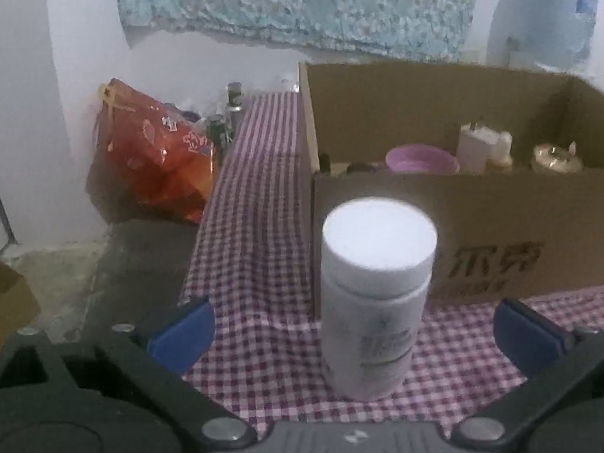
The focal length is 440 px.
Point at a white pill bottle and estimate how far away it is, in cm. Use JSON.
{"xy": [377, 243], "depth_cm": 20.6}
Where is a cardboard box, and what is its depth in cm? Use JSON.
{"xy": [520, 233], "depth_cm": 28.3}
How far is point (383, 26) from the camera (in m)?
1.553
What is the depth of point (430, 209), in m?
0.260
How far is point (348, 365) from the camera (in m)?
0.230
